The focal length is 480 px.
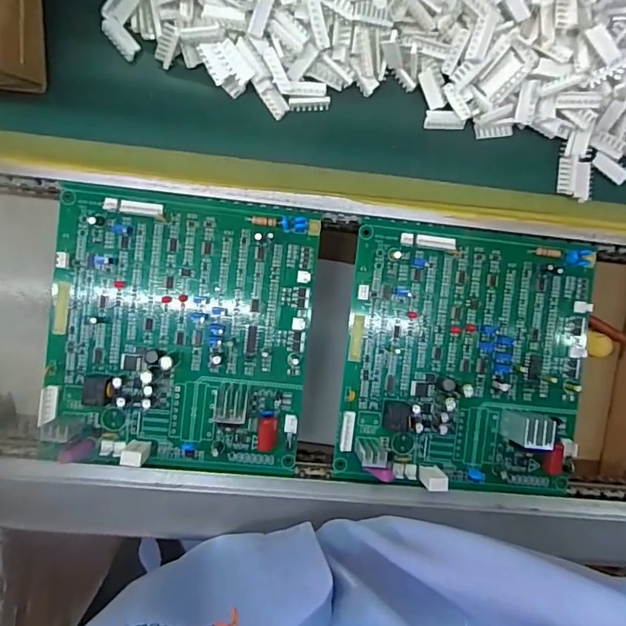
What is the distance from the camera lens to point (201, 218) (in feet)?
1.092

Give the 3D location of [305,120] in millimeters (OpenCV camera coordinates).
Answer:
(-5, -134, 332)

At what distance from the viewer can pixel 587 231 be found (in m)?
0.347

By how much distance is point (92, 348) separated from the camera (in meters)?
0.332

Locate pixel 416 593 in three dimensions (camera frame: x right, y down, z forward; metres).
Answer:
(0.052, 0.140, 0.238)

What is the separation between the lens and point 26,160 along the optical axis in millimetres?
310

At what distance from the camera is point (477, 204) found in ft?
1.122

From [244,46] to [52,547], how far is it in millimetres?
697

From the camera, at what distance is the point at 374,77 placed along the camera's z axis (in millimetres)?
323

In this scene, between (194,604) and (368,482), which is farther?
(368,482)

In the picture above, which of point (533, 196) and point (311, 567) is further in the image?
point (533, 196)

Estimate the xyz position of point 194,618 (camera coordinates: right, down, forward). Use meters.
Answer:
(-0.065, 0.170, 0.264)

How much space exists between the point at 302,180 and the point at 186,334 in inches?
5.27

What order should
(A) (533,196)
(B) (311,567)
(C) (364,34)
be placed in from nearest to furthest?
(B) (311,567), (C) (364,34), (A) (533,196)

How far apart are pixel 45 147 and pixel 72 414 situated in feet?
0.581

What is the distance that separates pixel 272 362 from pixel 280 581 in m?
0.139

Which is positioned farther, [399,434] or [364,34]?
[399,434]

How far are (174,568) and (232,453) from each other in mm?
80

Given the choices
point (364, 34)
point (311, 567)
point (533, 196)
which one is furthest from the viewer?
point (533, 196)

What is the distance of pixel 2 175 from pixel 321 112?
22.2 centimetres

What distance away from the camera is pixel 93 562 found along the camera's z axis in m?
0.736

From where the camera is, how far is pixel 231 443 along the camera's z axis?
34.2cm

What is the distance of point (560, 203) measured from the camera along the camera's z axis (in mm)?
339
